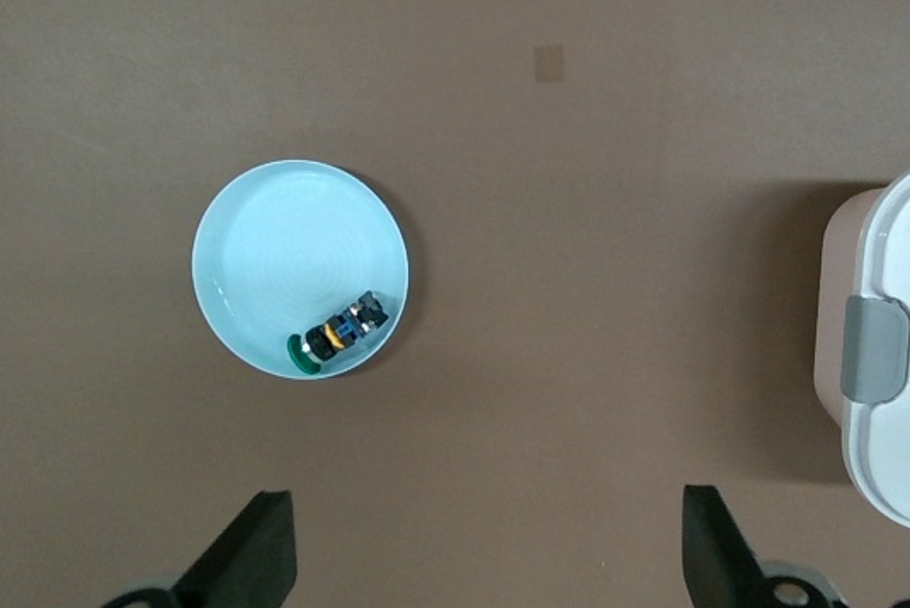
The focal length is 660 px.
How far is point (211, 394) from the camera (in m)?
0.580
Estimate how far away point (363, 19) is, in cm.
53.7
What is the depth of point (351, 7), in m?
0.536
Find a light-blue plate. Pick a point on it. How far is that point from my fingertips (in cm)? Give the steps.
Where the fingertips would meet: at (493, 500), depth ≈ 16.4 cm
Light-blue plate: at (296, 235), depth ≈ 55.9 cm
Ahead = object depth − fingertip depth = 55.9 − 16.4 = 39.5 cm
Right of the fingertips ≈ -19.2 cm
Down from the fingertips ≈ -7.5 cm
Straight-line distance = √(ahead² + right² + down²) = √(39.5² + (-19.2)² + (-7.5)²) = 44.6 cm
